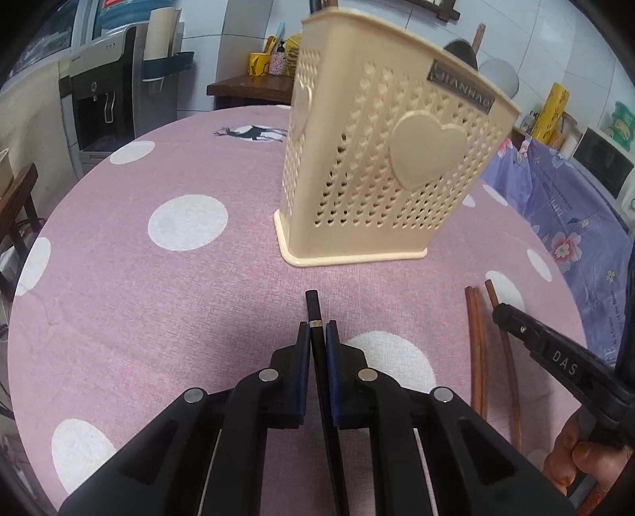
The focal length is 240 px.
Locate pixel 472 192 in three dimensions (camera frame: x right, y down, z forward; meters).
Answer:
(0.280, -0.135, 0.363)

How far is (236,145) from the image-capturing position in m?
0.271

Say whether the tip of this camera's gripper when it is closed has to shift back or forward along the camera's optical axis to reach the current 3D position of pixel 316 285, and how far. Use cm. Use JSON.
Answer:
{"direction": "forward", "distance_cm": 3.2}

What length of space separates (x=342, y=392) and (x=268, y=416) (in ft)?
0.081

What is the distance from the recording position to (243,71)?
700 mm

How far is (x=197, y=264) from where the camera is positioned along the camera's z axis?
152mm

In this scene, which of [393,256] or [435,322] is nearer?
[435,322]

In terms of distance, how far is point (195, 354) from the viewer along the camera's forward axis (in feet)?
0.378

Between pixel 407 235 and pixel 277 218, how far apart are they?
0.103m

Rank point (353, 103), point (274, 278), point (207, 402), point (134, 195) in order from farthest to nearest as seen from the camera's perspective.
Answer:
1. point (134, 195)
2. point (274, 278)
3. point (353, 103)
4. point (207, 402)

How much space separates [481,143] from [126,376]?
0.251 meters

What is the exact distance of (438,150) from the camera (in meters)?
0.113

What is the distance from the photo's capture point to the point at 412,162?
0.118m

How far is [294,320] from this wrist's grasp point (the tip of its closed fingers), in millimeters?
20

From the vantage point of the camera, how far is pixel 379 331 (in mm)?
151

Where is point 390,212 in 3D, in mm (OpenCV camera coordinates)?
(46, -35, 150)

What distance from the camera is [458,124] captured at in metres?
0.100

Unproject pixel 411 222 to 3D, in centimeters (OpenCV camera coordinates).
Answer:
(6.7, -3.1, 16.4)

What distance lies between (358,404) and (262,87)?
77.2 centimetres

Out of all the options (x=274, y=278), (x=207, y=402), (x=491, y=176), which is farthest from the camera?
(x=491, y=176)

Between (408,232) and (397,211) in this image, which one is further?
(408,232)

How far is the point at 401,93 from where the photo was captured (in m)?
0.084

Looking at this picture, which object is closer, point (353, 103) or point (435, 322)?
point (353, 103)

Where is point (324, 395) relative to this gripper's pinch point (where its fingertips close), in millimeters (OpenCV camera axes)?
(3, 27, -25)

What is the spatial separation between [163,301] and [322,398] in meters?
0.110

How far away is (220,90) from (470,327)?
827mm

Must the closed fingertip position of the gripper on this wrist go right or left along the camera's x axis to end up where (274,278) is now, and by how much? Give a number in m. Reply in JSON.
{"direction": "left", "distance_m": 0.029}
